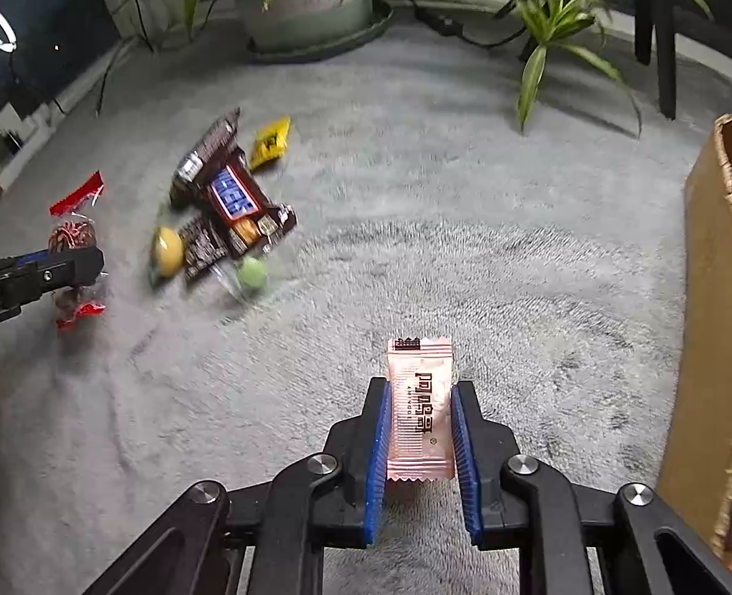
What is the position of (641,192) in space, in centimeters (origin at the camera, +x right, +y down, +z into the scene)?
(15.8, -6.3, 17.4)

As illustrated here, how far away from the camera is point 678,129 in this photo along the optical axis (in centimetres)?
19.3

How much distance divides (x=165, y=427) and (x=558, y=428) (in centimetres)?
18.4

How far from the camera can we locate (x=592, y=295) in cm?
15.4

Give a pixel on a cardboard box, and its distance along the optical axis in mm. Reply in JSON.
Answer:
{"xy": [719, 274], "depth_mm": 100}

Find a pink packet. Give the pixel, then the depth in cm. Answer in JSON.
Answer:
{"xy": [421, 411], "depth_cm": 11.5}

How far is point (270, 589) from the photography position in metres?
0.05

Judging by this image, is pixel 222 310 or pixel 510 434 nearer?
pixel 510 434

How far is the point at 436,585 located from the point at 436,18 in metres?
0.43

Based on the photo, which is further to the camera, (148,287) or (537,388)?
(148,287)

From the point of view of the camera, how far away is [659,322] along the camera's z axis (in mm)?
140

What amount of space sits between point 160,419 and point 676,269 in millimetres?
277

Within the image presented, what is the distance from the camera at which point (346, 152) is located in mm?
230

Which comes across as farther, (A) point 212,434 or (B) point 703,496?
(A) point 212,434

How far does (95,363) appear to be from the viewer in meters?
0.20

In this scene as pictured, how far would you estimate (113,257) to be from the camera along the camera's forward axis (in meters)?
0.24

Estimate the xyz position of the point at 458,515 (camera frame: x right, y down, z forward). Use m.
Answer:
(0.033, 0.083, 0.126)

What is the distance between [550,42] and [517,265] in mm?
165

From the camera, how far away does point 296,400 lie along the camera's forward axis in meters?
0.16
